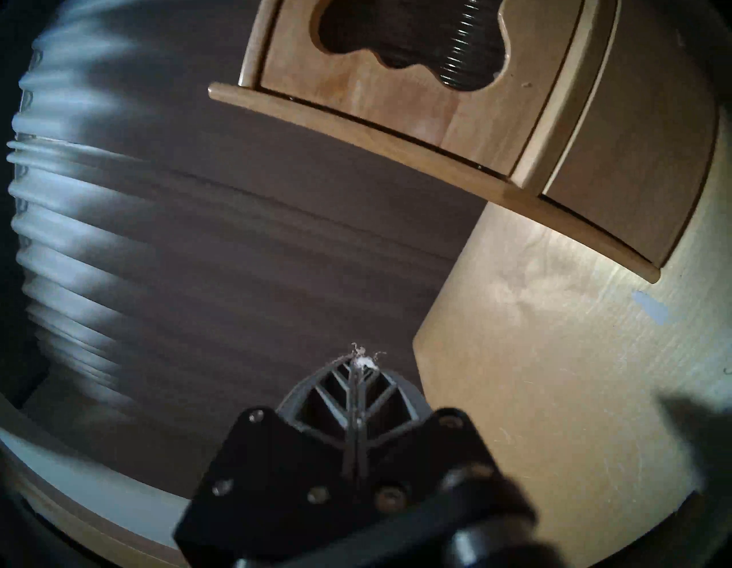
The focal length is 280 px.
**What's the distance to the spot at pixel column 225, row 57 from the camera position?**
0.80 m or so.

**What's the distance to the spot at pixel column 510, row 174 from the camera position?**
0.18 m or so.

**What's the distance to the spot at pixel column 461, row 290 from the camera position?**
0.55 m or so.

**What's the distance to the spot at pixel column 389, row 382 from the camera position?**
0.10 m or so.

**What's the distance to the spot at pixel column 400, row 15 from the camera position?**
0.21 m or so.

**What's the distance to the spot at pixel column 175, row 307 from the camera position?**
1.22 m or so.

